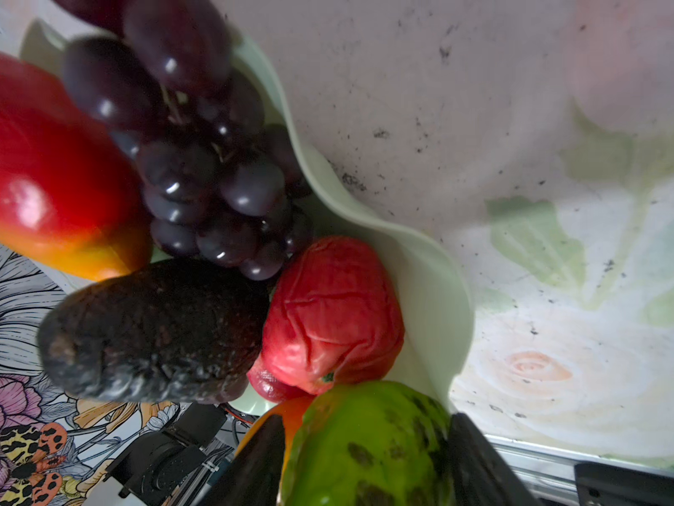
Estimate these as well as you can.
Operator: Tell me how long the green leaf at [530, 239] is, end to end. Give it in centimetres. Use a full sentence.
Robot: Physically, the green leaf at [530, 239] is about 4.9 centimetres in length.
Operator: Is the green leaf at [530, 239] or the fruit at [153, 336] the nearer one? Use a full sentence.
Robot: Between the green leaf at [530, 239] and the fruit at [153, 336], the lens is nearest to the fruit.
